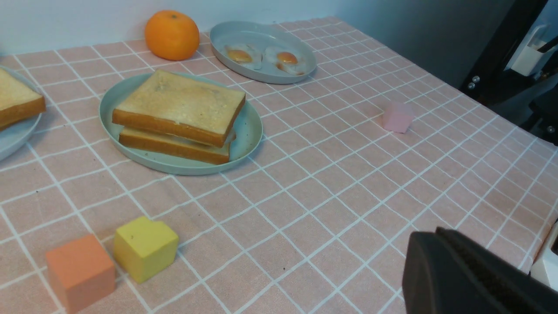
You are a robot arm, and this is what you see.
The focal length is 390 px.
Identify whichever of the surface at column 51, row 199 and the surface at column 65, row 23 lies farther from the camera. the surface at column 65, row 23
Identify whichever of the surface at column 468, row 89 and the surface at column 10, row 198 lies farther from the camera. the surface at column 468, row 89
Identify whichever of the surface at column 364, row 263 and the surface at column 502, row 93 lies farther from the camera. the surface at column 502, row 93
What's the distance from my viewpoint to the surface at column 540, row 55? around 34.7 inches
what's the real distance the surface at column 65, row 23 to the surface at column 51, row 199 around 11.2 inches
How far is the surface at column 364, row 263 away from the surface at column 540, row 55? around 30.4 inches
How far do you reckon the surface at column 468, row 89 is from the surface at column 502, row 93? around 3.1 inches
